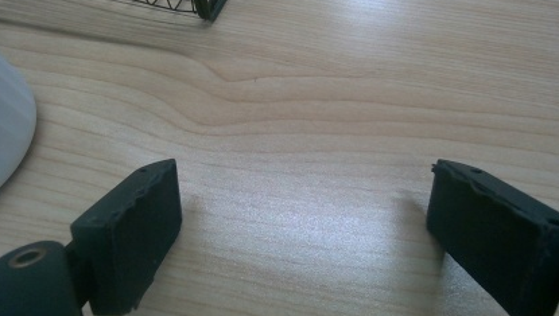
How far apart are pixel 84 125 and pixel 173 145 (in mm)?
41

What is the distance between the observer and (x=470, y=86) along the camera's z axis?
132mm

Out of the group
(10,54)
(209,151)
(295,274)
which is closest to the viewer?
(295,274)

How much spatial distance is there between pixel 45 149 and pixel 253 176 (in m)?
0.09

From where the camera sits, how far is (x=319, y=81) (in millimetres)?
133

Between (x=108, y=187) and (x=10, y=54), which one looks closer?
(x=108, y=187)

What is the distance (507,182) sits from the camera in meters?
0.11

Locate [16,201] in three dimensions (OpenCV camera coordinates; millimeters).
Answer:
(-97, 16, 107)

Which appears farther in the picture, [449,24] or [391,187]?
[449,24]

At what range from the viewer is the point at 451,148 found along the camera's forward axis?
0.12m

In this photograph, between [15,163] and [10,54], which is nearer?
[15,163]

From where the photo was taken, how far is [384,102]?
12.7 cm

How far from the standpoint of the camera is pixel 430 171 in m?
0.11

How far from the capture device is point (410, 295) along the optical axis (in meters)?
0.09

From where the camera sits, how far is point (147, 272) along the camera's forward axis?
72 millimetres

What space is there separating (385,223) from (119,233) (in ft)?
0.27

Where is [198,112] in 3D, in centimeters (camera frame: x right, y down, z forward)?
(-3.5, -2.0, 12.5)

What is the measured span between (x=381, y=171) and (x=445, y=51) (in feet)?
0.25

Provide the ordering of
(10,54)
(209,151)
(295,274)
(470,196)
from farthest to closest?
(10,54), (209,151), (295,274), (470,196)

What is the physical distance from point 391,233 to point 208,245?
0.209ft

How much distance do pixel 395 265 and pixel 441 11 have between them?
0.446 feet

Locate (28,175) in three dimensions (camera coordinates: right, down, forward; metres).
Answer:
(-0.097, 0.007, 0.112)

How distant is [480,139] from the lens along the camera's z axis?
0.12m
